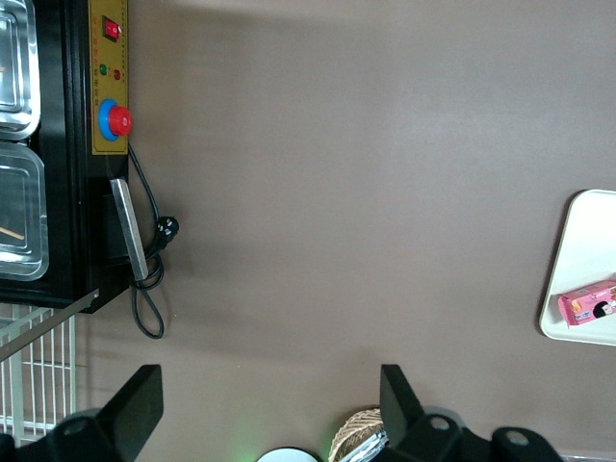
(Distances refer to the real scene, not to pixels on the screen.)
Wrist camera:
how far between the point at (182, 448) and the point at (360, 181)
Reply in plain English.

I get 607 mm.

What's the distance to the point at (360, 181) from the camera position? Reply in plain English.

Approximately 593 mm.

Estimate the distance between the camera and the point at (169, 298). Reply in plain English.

656 mm from the camera.

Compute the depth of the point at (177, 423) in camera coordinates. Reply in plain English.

About 707 mm.

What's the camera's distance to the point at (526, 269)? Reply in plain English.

About 613 mm from the camera.

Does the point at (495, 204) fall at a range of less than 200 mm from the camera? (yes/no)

no

